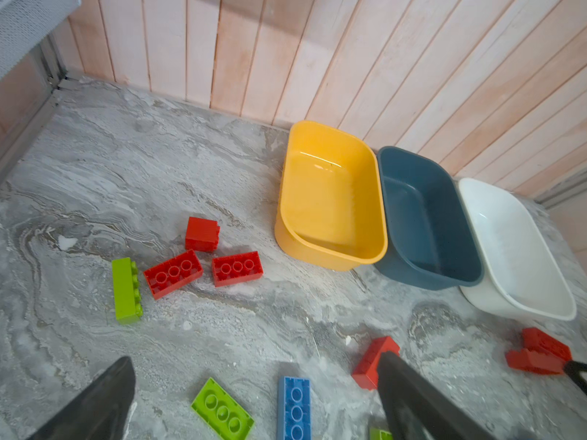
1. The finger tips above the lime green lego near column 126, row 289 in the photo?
no
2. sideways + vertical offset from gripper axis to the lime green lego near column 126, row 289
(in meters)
0.142 meters left / 0.093 meters down
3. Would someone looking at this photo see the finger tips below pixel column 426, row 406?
no
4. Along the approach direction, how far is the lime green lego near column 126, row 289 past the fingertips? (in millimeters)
149 millimeters
